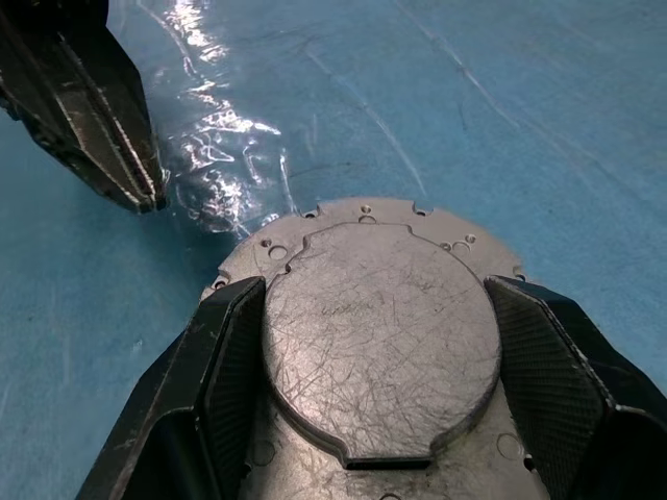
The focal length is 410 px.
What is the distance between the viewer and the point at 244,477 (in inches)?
3.03

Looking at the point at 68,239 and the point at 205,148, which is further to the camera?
the point at 205,148

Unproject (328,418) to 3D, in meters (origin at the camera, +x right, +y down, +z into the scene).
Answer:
(0.000, 0.031, 0.077)

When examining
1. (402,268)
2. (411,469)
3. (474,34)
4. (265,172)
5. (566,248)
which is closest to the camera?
(411,469)

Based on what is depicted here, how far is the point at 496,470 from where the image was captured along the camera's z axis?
0.077 meters

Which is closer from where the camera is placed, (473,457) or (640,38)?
(473,457)

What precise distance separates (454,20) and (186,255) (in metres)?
0.215

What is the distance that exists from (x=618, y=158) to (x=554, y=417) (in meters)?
0.153

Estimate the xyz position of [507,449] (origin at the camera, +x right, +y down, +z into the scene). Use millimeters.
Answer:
(35, 38, 79)

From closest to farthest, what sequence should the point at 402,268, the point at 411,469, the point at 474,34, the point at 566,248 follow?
the point at 411,469
the point at 402,268
the point at 566,248
the point at 474,34

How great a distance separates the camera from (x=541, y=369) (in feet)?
0.246

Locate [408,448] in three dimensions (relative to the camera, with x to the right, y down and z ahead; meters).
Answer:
(0.014, 0.035, 0.074)

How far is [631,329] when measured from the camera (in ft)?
0.437

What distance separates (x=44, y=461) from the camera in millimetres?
121

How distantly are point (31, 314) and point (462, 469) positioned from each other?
0.507ft

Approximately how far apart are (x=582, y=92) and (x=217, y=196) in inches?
7.21

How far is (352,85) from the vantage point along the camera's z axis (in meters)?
0.221

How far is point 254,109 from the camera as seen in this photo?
0.217 meters

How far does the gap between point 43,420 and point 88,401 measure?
0.014 metres

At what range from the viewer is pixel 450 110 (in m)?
0.203

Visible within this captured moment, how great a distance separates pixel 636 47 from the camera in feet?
0.711

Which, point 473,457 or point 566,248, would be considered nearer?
point 473,457

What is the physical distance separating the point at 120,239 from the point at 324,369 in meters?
0.122
